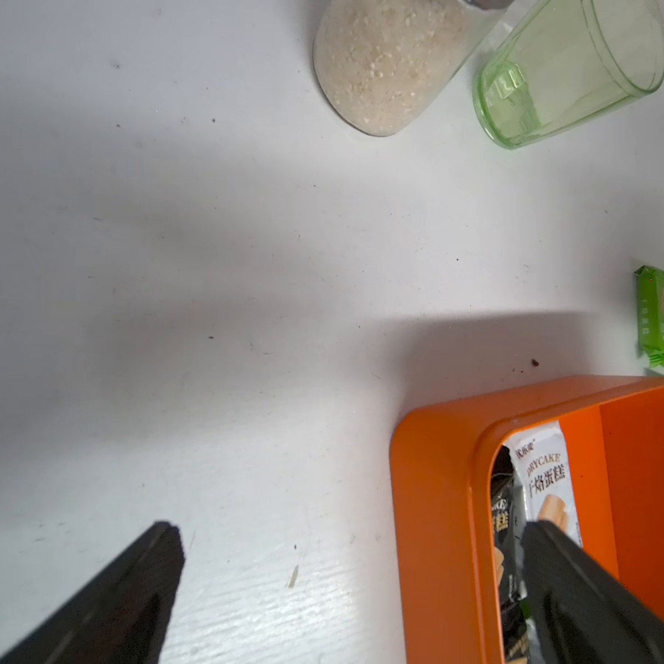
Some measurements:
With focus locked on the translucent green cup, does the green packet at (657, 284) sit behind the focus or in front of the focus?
behind the focus
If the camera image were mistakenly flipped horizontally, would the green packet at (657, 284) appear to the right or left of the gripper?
left
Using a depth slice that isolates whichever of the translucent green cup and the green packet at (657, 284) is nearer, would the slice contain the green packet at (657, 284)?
no
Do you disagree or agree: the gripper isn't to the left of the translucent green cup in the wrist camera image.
disagree
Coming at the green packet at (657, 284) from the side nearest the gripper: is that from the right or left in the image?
left
